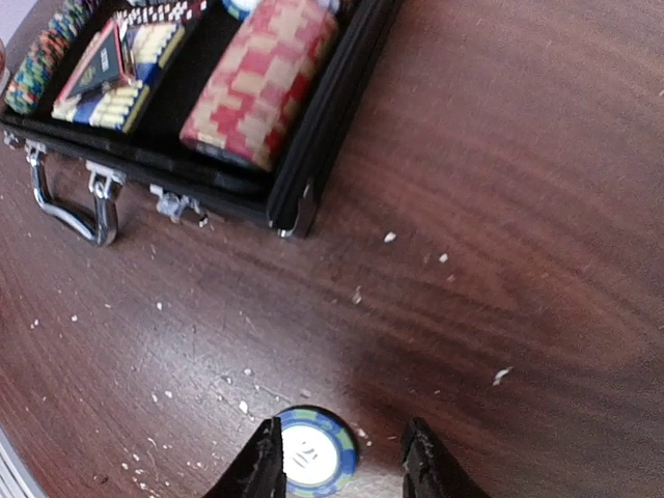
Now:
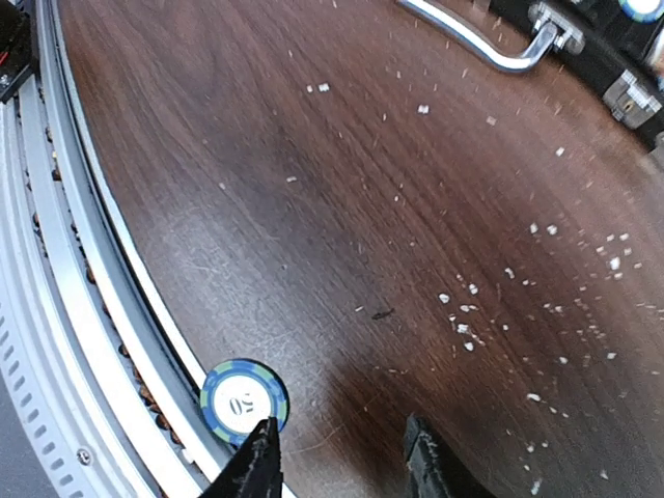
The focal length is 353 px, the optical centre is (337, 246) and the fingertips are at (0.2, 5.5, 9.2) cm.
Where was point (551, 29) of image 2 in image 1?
[99, 185]
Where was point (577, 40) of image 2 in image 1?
[118, 181]
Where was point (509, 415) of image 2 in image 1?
out of view
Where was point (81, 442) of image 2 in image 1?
out of view
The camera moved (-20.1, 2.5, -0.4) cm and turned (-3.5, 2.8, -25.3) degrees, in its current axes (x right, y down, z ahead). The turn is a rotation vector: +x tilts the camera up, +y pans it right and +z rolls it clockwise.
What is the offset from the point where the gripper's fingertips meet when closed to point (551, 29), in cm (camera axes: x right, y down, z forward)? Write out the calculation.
Match in image 1: (99, 185)
Lens distortion: too large to triangulate
Depth ≈ 13.3 cm
Right of the camera ≈ 11.0 cm
Down from the camera ≈ -11.1 cm
Offset = (right, down, depth) − fingertips = (11.0, -11.1, 13.3) − (0.2, 5.5, 9.2) = (10.8, -16.6, 4.1) cm
Would the fingertips close on that exact spot? no
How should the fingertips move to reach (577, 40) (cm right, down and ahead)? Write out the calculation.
Match in image 1: (118, 181)
Lens distortion: too large to triangulate
Depth ≈ 12.9 cm
Right of the camera ≈ 12.3 cm
Down from the camera ≈ -10.5 cm
Offset = (right, down, depth) − fingertips = (12.3, -10.5, 12.9) − (0.2, 5.5, 9.2) = (12.1, -16.0, 3.7) cm
Would the fingertips close on that exact spot? no
